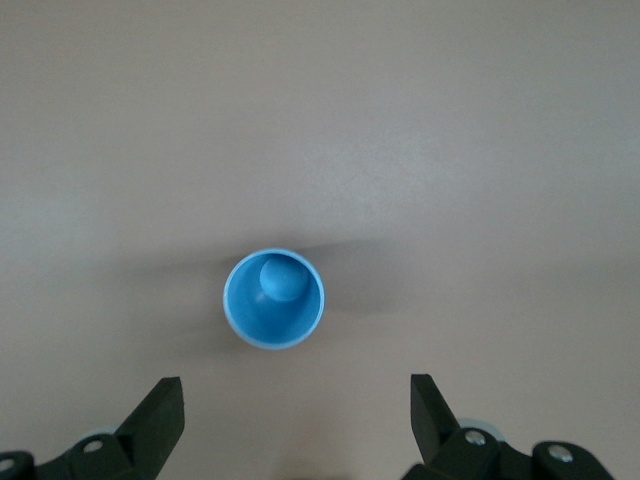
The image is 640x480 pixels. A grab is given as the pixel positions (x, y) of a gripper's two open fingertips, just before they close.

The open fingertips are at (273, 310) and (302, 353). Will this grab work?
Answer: Yes

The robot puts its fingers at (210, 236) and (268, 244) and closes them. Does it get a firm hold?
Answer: No

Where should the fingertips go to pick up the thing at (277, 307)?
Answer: [[207, 279], [264, 285]]

